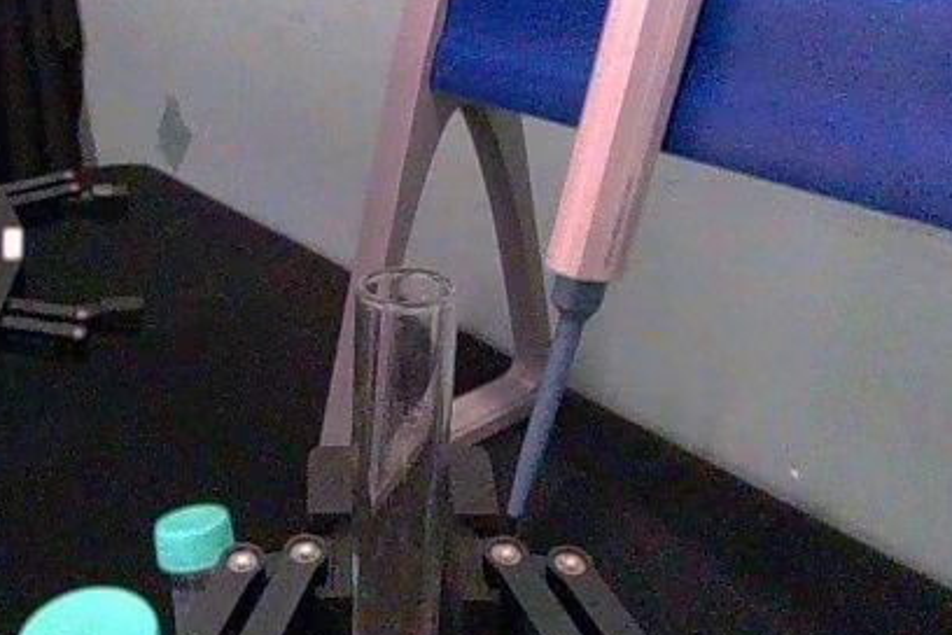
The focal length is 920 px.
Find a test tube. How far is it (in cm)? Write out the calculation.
Position in the image: (390, 451)
Edge pixels: (354, 463), (445, 465)
Size in the image = sqrt((445 - 354)^2 + (465 - 463)^2) = 91 px
Actual size: about 1.4 cm
Depth = focal length * actual size / size in the image = 920 * 1.4 / 91 = 14.2 cm
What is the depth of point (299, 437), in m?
0.503
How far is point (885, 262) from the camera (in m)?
0.390
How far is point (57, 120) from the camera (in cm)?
104.2
